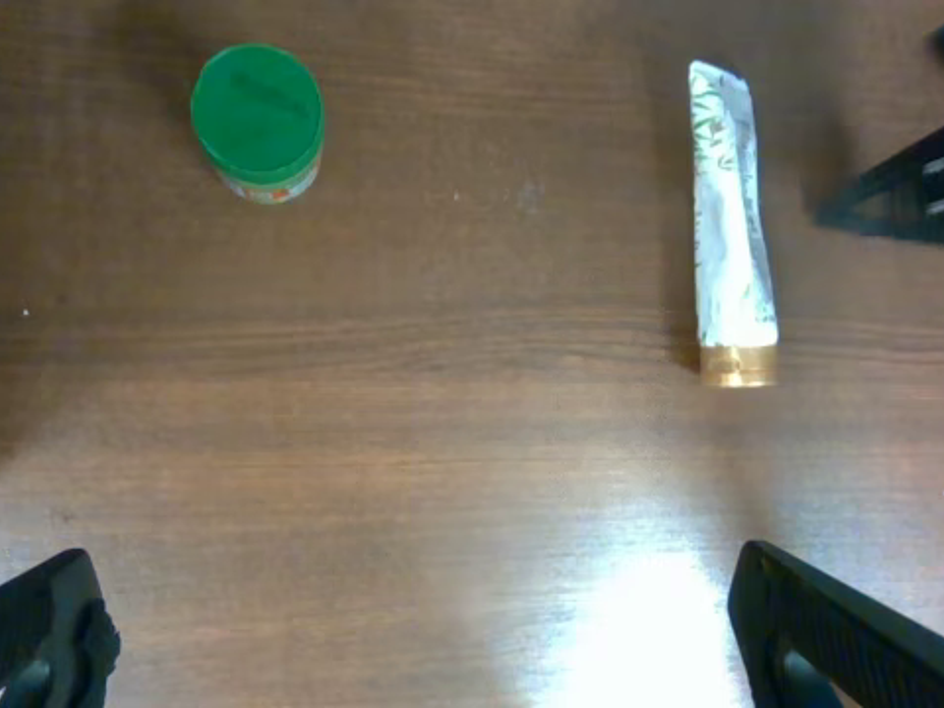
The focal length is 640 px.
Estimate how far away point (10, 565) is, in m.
0.389
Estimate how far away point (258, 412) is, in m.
0.410
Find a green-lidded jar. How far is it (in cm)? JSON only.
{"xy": [254, 97], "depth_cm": 32.2}
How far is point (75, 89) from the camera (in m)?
0.386
